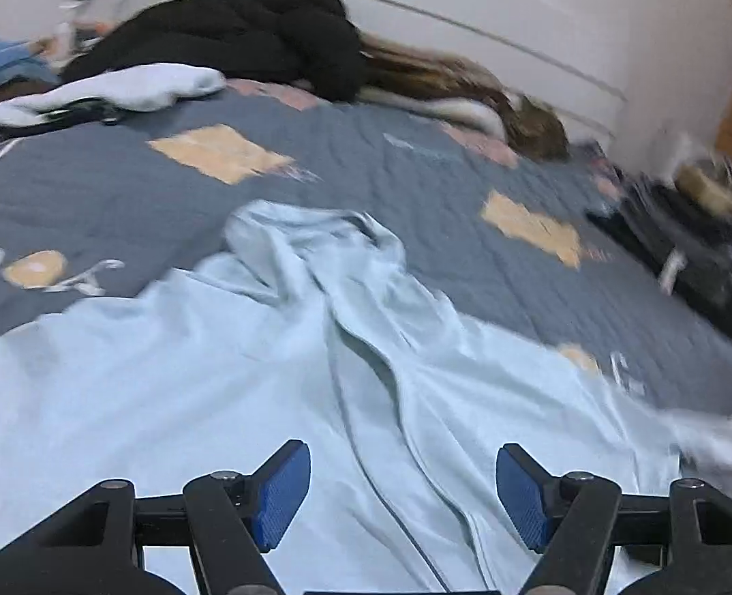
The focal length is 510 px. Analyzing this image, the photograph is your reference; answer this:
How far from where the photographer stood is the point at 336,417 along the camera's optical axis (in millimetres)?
342

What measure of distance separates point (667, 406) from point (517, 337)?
0.21 metres

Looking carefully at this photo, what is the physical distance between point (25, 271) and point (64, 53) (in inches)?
52.29

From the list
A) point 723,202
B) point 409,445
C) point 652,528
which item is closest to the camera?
point 652,528

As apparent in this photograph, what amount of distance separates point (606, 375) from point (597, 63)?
5.322ft

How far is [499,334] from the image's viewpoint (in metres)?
0.48

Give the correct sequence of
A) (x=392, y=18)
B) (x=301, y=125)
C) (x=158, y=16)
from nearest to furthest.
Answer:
1. (x=301, y=125)
2. (x=158, y=16)
3. (x=392, y=18)

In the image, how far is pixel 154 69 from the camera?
763mm

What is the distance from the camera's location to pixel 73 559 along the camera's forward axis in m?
0.06

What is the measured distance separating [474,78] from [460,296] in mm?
1137

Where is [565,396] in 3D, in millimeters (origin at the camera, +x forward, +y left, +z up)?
(424, -177, -87)

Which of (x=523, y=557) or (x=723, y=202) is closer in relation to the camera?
(x=523, y=557)

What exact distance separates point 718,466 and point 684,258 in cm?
47.4

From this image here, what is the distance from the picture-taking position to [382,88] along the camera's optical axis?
4.381 ft

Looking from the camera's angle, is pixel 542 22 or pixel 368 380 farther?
pixel 542 22

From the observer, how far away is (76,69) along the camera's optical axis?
1.17 meters

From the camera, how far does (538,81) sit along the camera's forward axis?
1.67m

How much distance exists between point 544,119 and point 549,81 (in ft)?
1.20

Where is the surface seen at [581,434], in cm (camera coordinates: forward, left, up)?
(39.6, -18.3, -11.6)

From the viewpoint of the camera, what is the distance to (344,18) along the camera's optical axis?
126.8 cm

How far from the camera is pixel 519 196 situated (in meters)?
1.00

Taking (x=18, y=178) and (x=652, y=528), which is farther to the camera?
(x=18, y=178)

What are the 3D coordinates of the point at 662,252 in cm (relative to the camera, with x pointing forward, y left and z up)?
(82.8, -54.3, 9.1)
